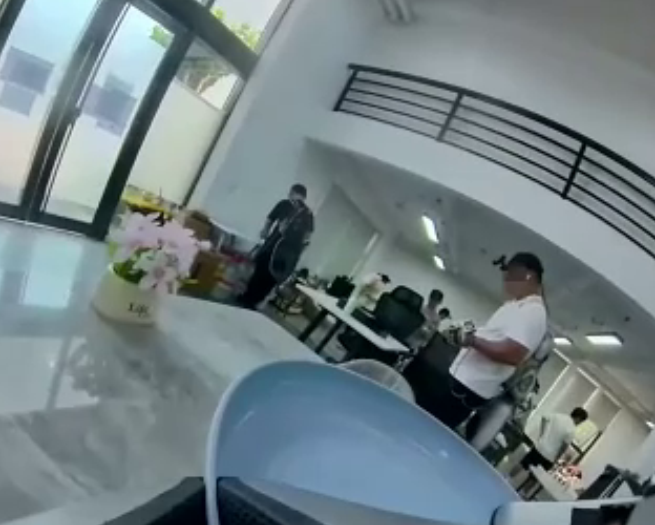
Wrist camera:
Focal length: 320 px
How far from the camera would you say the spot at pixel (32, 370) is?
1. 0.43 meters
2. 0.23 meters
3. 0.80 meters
2. 0.23 meters
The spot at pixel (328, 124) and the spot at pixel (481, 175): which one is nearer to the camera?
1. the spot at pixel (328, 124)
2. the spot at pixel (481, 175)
2. the spot at pixel (481, 175)
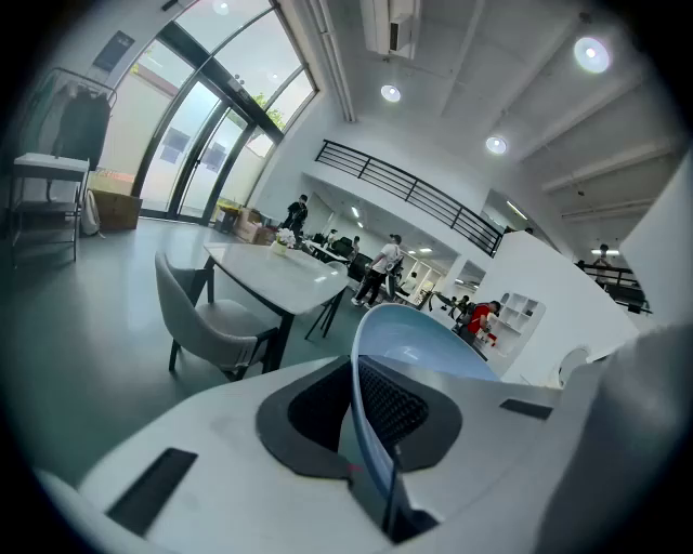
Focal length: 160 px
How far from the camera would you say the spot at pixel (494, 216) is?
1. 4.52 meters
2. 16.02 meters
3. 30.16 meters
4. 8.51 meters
1. 4.52 meters
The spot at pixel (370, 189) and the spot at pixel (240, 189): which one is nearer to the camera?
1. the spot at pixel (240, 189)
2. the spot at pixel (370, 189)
1. the spot at pixel (240, 189)
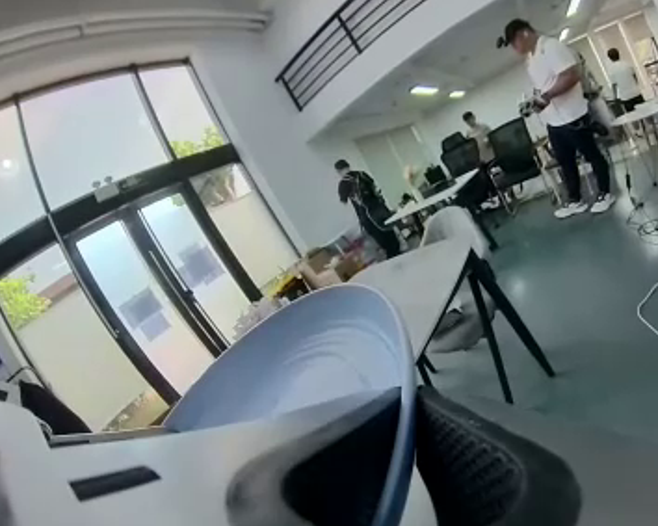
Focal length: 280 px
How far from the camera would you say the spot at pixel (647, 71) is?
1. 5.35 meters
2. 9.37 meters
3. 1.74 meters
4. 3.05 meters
4. 3.05 meters
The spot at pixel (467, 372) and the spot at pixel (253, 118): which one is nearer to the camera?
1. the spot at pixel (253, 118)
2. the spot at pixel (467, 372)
2. the spot at pixel (467, 372)
